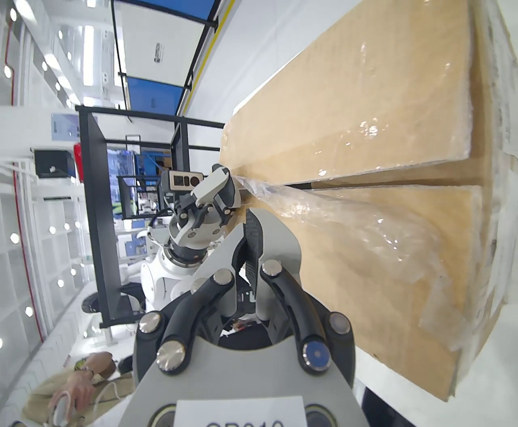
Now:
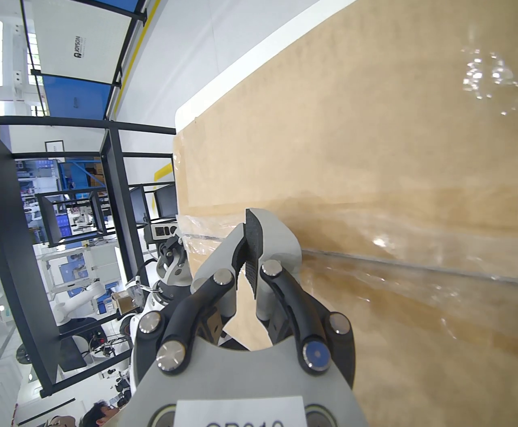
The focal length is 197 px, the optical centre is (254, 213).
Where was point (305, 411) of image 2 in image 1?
on the gripper
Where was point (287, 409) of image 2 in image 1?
on the gripper
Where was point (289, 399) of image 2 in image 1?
on the gripper
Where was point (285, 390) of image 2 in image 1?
on the gripper
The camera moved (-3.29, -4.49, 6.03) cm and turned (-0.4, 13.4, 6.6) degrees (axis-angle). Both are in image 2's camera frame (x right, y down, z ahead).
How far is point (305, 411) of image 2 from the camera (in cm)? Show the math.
In image 1: it moves with the camera, so can't triangulate
Estimated depth ≈ 5.8 cm
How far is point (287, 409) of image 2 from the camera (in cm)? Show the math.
In image 1: it moves with the camera, so can't triangulate
Estimated depth ≈ 5.7 cm
